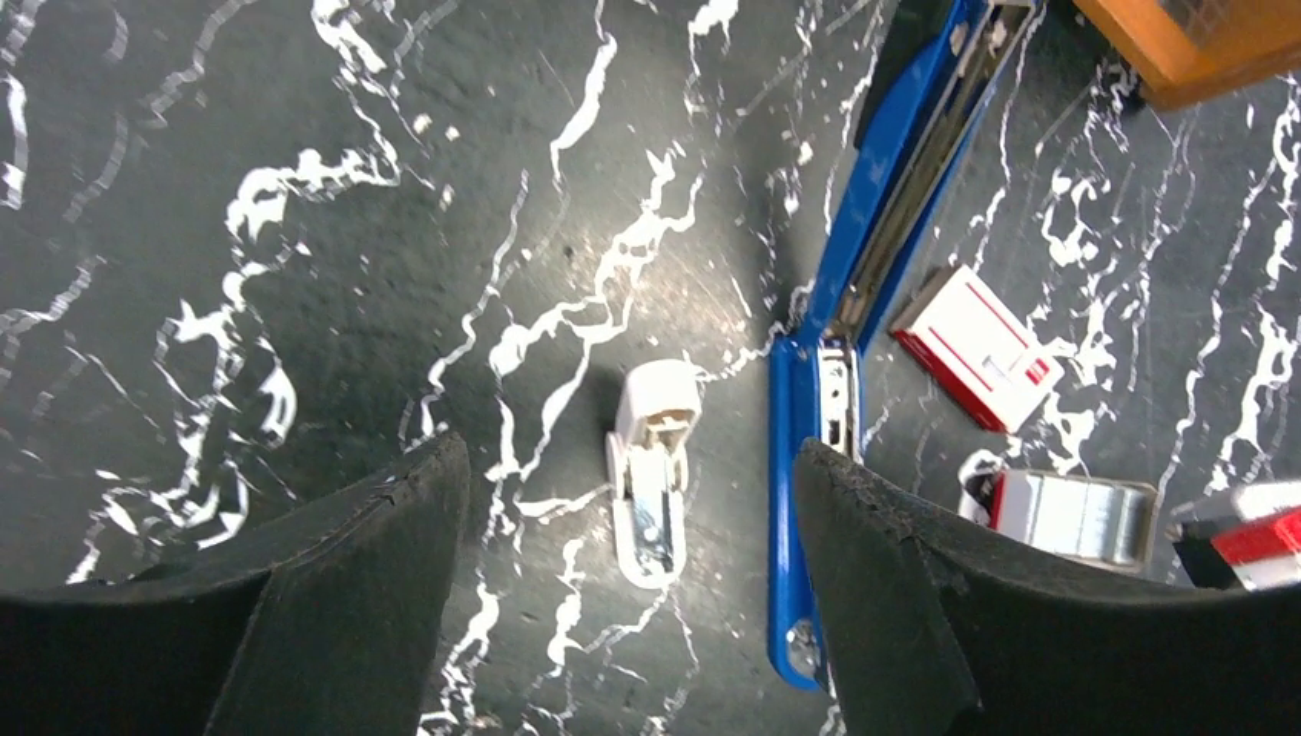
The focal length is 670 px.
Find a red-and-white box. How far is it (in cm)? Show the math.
Pixel: (978, 348)
Edge pixels: (922, 293), (1036, 407)
Size in pixels = √((1036 − 922)² + (407 − 293)²) = 161 px
Real size ≈ 7.2 cm
Distance = focal length × real size ÷ size in pixels = 670 × 7.2 ÷ 161 = 30.0 cm
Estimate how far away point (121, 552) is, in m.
0.242
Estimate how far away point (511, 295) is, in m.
0.260
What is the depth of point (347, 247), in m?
0.249
